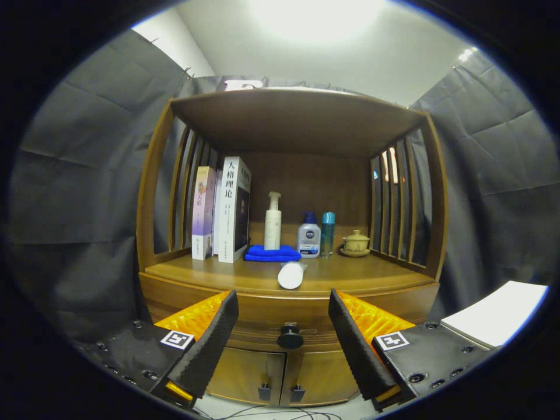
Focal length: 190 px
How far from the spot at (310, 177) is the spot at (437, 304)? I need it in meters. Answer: 1.07 meters
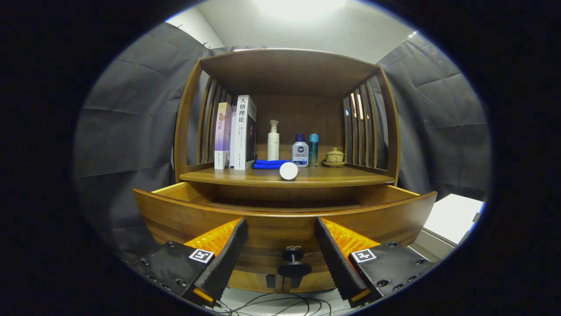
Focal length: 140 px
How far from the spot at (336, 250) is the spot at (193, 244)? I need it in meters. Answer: 0.11 meters
